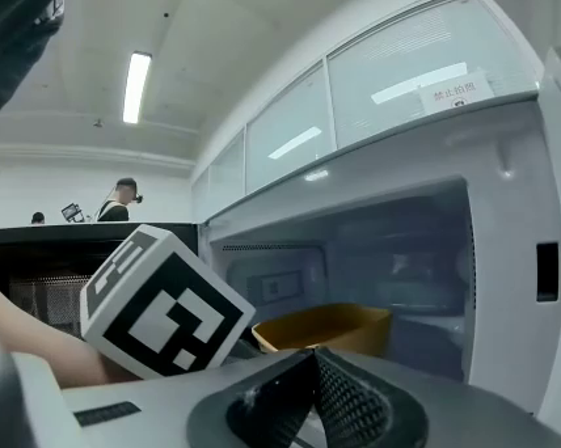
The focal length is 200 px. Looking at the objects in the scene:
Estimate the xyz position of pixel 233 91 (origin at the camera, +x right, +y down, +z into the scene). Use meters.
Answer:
(-0.652, -1.751, 2.448)

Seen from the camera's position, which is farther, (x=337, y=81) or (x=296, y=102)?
(x=296, y=102)

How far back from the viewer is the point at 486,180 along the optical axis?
5.5 centimetres

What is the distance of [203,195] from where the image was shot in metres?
2.904

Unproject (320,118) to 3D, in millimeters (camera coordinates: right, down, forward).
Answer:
(235, -680, 1197)

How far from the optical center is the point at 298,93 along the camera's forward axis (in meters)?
1.415

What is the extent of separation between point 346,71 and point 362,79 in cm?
16.4

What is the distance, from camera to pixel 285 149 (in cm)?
145.5

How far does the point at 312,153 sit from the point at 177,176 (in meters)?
3.119

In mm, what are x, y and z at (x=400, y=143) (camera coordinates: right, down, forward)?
(55, -41, 82)

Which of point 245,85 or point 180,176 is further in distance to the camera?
point 180,176

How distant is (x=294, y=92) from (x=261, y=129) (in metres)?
0.449

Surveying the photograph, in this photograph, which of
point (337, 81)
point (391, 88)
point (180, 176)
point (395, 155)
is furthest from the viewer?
point (180, 176)

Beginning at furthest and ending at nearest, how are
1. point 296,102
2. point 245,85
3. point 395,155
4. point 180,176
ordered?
point 180,176, point 245,85, point 296,102, point 395,155

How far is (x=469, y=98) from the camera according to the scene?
53.2cm

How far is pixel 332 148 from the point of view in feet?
3.596

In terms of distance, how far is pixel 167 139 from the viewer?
335.4cm

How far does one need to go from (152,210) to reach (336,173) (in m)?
3.760

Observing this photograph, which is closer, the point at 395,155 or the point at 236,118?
the point at 395,155

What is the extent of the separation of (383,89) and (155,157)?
10.856 ft

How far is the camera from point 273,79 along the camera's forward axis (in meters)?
1.712

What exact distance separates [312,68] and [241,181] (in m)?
1.145

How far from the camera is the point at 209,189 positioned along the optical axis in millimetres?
2732
